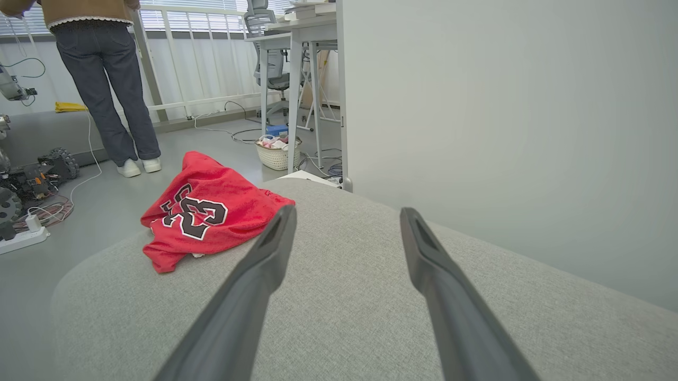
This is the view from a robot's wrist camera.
1. what is distance between the garment at pixel <95, 43> and the basket at pixel <271, 155>
Approximately 1.1 m
2. How far is the garment at pixel <95, 43> from me, looking through this camera?
Approximately 1.3 m
